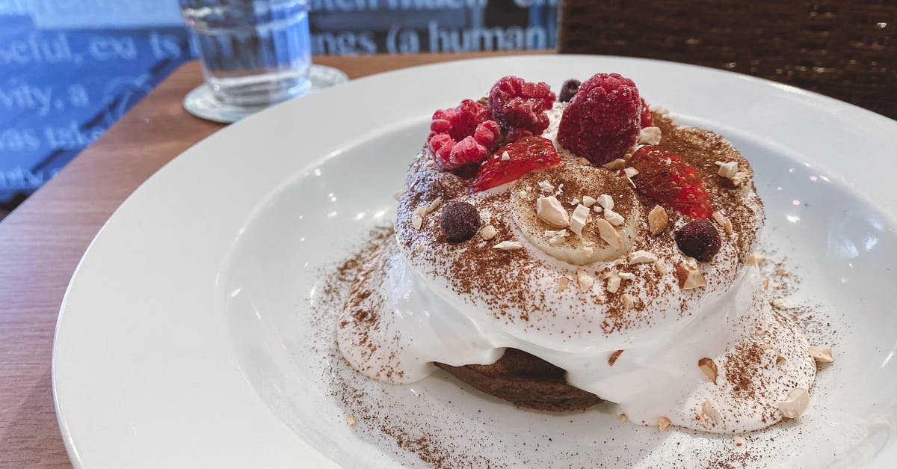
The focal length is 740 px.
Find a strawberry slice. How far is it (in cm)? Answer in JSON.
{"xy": [516, 161], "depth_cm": 20.1}
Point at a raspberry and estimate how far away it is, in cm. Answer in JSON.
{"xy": [602, 119], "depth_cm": 19.9}
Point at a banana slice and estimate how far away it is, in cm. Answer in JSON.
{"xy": [580, 218], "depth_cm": 18.1}
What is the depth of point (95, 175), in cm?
28.4
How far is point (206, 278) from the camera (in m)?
0.202
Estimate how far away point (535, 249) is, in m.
0.185
